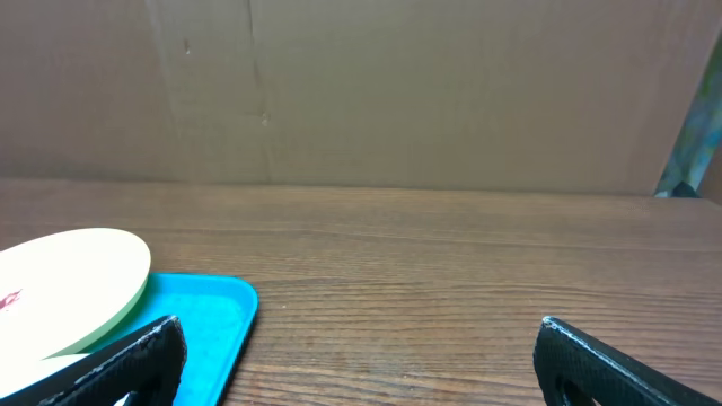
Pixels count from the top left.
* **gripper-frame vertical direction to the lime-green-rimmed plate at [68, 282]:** down
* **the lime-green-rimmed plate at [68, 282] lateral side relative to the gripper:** left
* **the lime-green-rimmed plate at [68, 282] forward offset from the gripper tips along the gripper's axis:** 23.3cm
